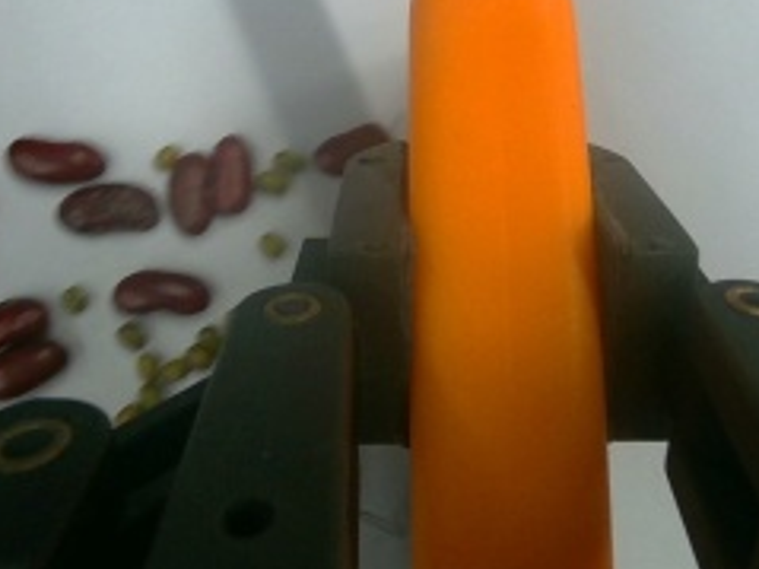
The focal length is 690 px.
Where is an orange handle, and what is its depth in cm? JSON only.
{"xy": [509, 376], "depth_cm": 7.0}
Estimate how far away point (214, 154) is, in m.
0.136
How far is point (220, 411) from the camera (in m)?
0.056
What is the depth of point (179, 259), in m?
0.132
